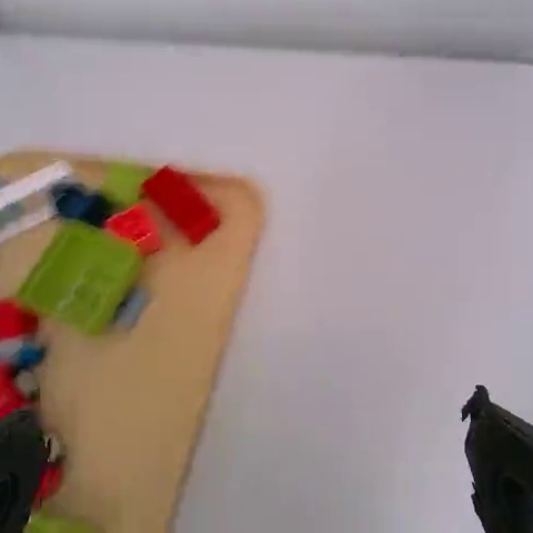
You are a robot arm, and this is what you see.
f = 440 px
Q1. How far is the red brick displaced sideways from the gripper fingers? Give it in inches.
A1. left: 2.1 inches

Q2. Along the gripper's pointing direction, would the red brick lie beyond a 20 inches advance? Reply YES or NO.
A2. NO

